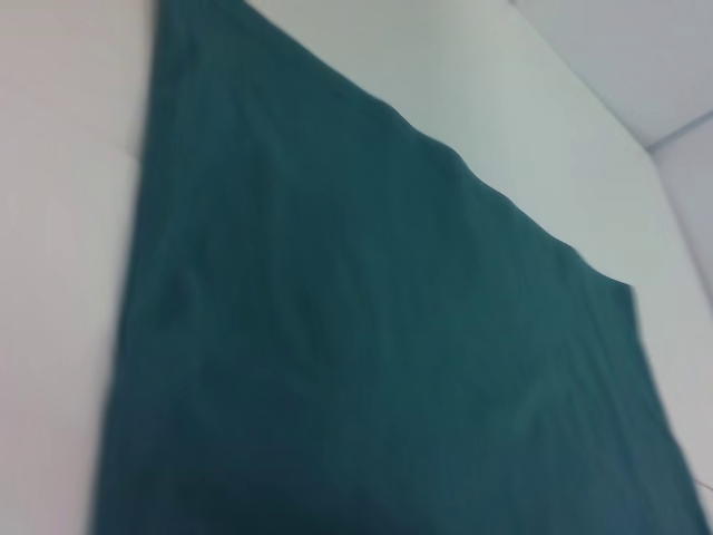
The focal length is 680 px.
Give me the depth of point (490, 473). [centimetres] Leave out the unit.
37.6
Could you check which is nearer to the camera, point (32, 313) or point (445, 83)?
point (32, 313)
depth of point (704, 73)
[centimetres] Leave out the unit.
94.5
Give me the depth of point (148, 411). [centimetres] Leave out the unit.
24.0
